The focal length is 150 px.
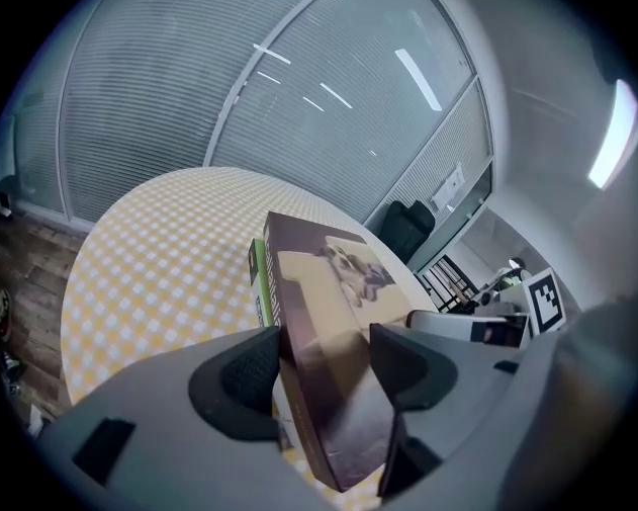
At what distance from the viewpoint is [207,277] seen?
0.516 feet

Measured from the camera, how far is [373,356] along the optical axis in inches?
3.32

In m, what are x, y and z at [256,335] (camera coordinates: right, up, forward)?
(-0.033, -0.042, 0.072)

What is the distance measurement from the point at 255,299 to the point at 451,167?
1.740 meters

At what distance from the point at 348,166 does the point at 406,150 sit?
1.489 feet

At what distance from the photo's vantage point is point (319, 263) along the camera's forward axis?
0.128 meters

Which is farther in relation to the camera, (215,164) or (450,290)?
(450,290)

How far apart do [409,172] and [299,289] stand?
1.249m

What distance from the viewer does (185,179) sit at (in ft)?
0.860

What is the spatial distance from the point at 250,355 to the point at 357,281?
4.03 inches

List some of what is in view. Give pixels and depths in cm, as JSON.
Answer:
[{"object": "green book", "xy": [259, 286], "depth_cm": 16.0}, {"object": "brown book", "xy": [333, 309], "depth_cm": 10.9}]

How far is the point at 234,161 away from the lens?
0.604 meters

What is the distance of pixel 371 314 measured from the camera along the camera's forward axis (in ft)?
0.411

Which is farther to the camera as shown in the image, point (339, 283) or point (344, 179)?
point (344, 179)

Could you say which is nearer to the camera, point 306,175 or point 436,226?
point 306,175

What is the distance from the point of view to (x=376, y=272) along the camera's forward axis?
191 mm

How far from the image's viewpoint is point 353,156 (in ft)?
2.526

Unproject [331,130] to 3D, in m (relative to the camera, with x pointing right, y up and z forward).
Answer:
(0.060, 0.629, 0.636)
